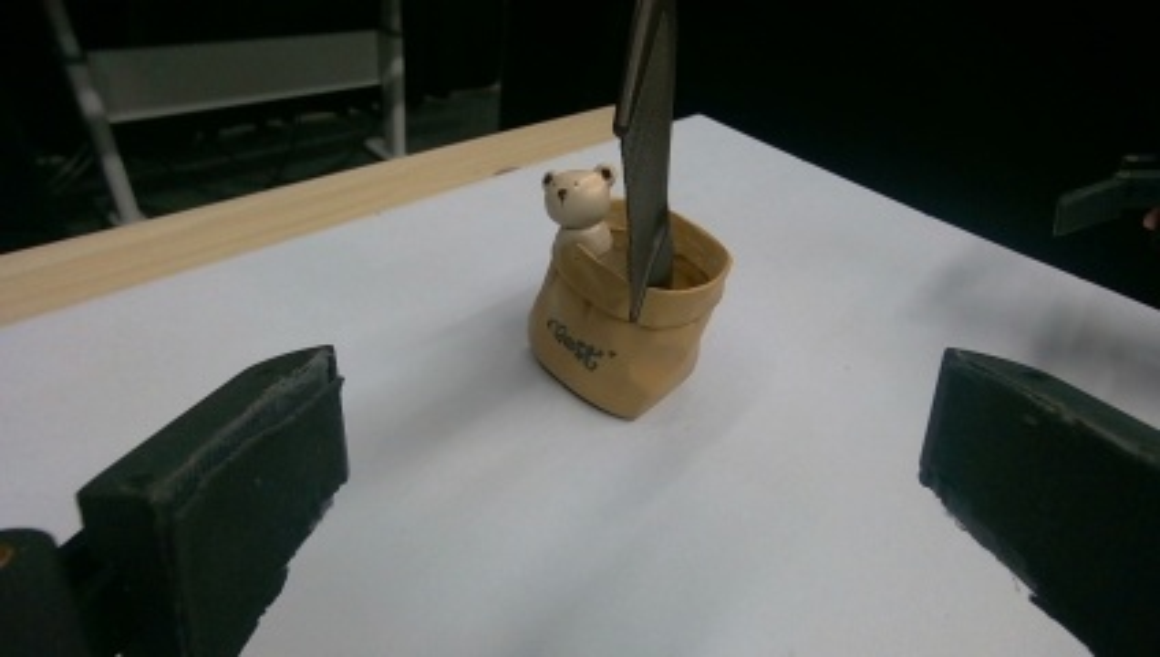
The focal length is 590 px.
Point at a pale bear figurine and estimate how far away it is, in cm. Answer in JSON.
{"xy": [578, 190], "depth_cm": 24.0}
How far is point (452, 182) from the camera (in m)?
0.478
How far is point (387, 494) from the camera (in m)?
0.233
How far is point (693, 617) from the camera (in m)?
0.214
